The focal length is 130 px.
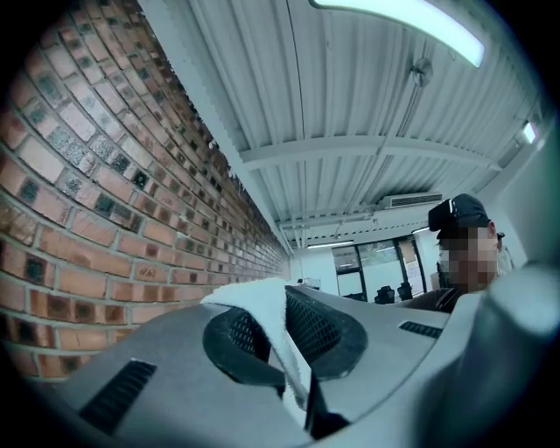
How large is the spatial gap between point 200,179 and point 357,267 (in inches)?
185.68

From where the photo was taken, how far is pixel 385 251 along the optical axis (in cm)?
387.1

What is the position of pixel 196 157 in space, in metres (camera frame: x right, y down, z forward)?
(-0.381, -0.301, 0.514)

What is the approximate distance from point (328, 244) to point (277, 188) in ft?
7.415

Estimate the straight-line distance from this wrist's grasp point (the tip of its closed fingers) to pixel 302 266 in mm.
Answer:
4105

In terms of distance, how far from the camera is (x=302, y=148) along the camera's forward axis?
1.118 metres

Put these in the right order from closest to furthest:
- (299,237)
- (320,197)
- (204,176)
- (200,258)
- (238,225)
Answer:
1. (200,258)
2. (204,176)
3. (238,225)
4. (320,197)
5. (299,237)

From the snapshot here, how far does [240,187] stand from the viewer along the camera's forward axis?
3.298 feet

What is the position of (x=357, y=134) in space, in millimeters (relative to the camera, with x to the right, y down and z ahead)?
(791, -891, 1072)

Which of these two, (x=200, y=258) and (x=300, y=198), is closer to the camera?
(x=200, y=258)

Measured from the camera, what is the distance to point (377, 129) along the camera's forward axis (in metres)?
0.981

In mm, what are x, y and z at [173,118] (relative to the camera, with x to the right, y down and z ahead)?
(-418, -412, 355)

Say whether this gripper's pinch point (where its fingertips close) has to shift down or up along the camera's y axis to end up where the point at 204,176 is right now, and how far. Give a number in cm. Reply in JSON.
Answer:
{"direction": "up", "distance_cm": 27.7}

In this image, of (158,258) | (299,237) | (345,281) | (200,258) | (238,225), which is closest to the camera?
(158,258)

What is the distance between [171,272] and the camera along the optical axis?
1.134ft

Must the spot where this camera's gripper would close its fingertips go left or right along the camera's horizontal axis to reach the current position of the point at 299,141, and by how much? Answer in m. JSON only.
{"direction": "right", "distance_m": 0.192}

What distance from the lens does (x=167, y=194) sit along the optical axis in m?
0.364

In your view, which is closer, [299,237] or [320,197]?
[320,197]

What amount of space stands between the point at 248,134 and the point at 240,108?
0.260 meters

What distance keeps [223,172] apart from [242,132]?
24.52 inches

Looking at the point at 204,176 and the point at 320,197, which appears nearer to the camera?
the point at 204,176

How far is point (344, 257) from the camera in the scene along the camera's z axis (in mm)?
4017

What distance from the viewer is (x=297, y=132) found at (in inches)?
42.95

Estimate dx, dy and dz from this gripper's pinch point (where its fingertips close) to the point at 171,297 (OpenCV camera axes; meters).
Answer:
(-0.352, 0.186, 0.207)

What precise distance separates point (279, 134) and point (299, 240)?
2731mm

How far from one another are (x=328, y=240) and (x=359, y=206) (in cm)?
199.1

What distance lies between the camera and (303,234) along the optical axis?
3058 mm
